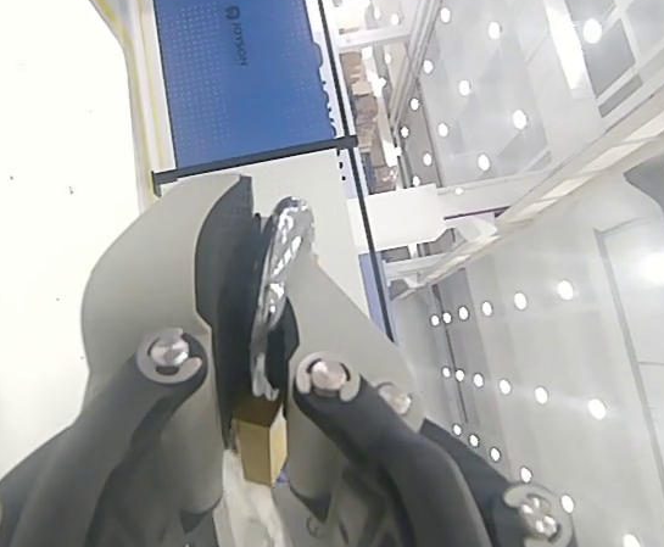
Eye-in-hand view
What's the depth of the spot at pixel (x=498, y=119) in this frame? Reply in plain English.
Roughly 7.97 m.
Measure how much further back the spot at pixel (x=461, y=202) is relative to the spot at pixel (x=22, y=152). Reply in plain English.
The spot at pixel (x=461, y=202) is farther by 7.50 m.
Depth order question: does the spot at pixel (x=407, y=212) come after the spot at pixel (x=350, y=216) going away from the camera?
yes
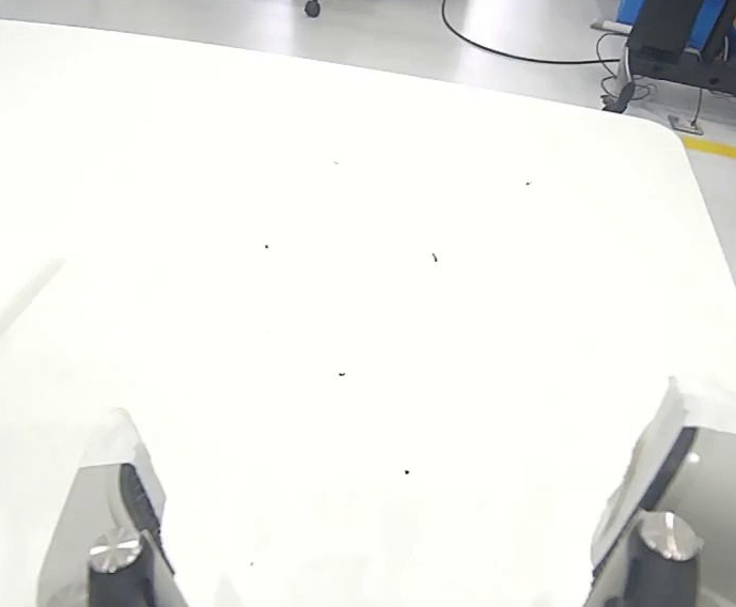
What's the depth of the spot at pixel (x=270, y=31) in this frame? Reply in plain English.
Roughly 2.43 m.
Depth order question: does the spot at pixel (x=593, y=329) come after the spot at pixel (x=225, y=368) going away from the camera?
yes
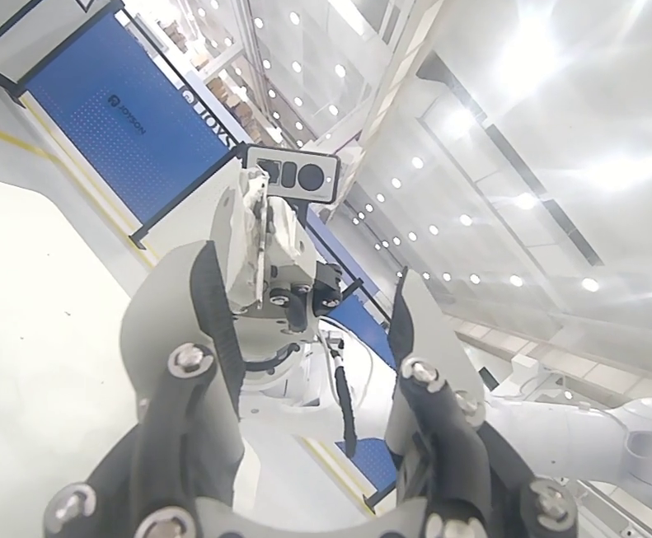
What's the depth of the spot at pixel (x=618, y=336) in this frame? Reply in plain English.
Roughly 4.97 m.
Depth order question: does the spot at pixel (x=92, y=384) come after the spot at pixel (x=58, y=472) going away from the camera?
yes
